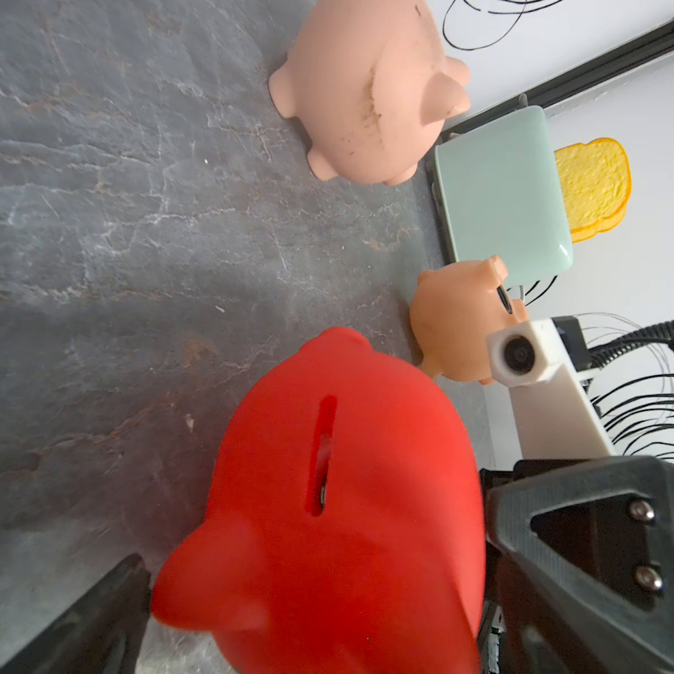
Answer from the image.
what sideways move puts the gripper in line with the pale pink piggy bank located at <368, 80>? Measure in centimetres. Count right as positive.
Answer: 2.7
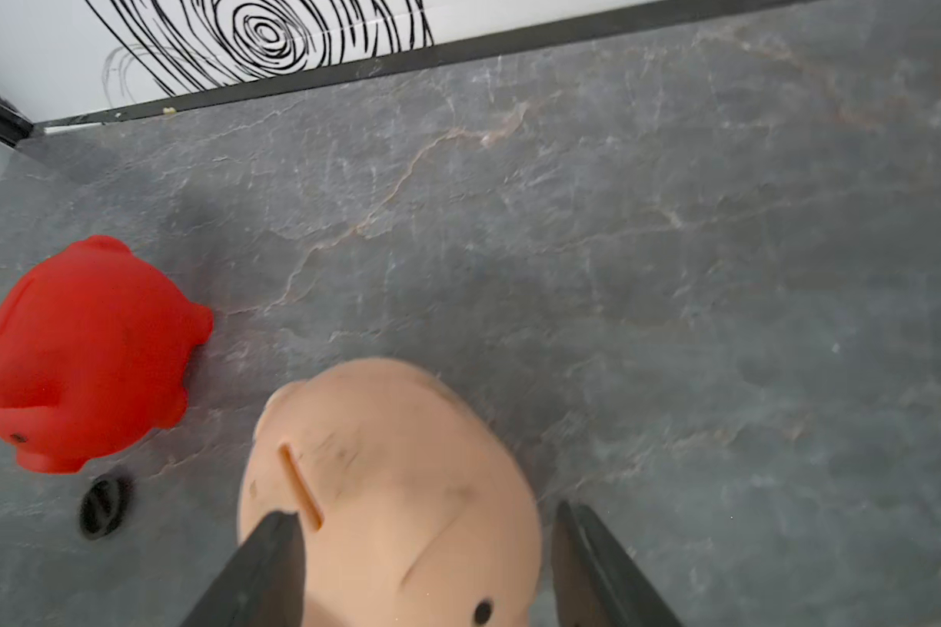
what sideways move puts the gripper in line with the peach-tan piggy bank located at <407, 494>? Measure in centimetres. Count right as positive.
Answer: -1.1
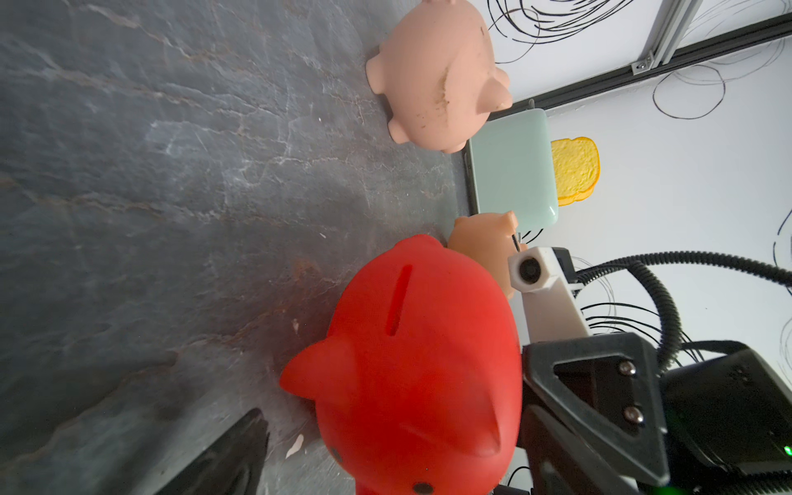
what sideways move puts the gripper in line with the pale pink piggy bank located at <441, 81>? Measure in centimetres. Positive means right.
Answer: 3.8
